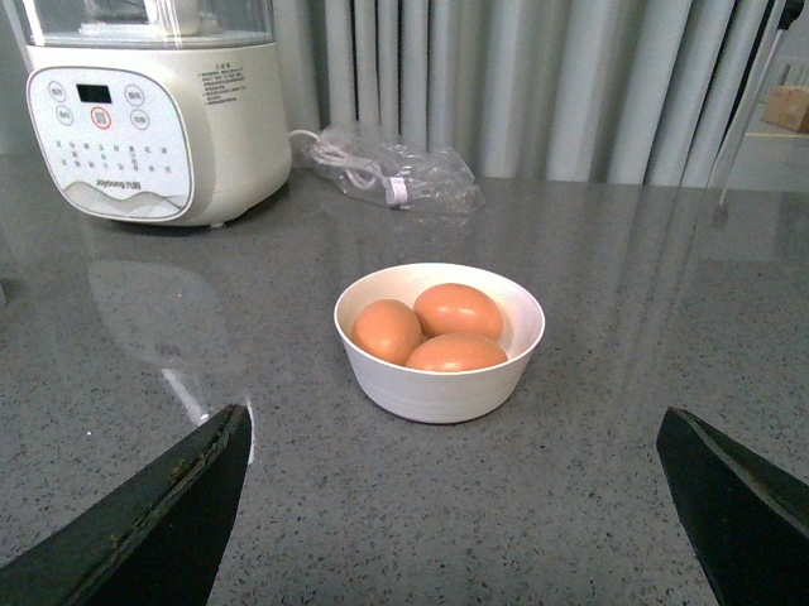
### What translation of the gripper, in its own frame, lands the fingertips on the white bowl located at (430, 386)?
right 0.004 meters / down 0.084 meters / forward 0.115 meters

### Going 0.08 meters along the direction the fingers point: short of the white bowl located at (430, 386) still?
yes

